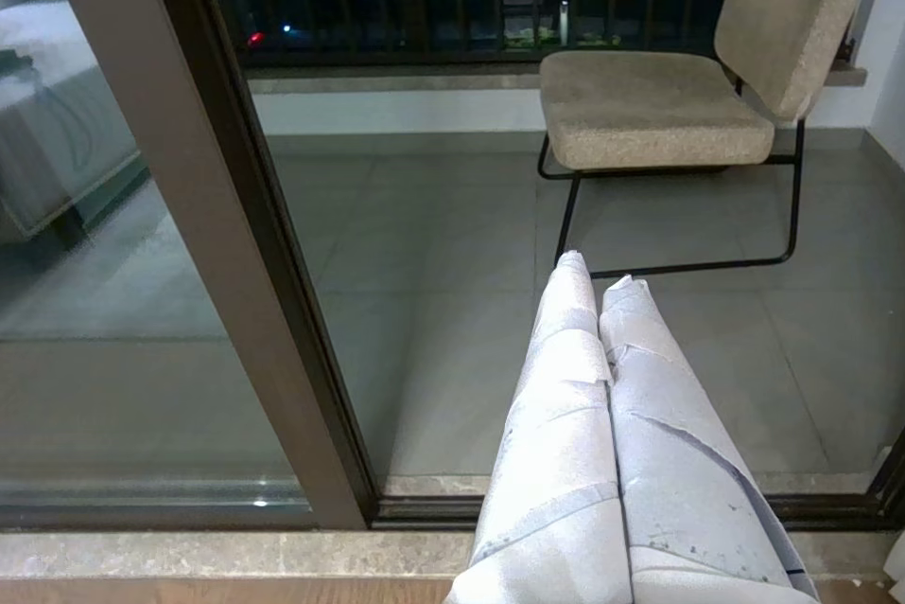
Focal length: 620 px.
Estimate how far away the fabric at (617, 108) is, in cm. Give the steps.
Real span ≈ 50.3 cm
Edge pixels: (543, 111), (745, 104)
Apparent span = √((745 - 543)² + (111 - 104)²) = 202 px
Distance from the camera = focal length × real span / apparent span = 620 × 50.3 / 202 = 154.4 cm
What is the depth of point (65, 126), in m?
1.635
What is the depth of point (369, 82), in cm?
208.3
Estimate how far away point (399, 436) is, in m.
1.293
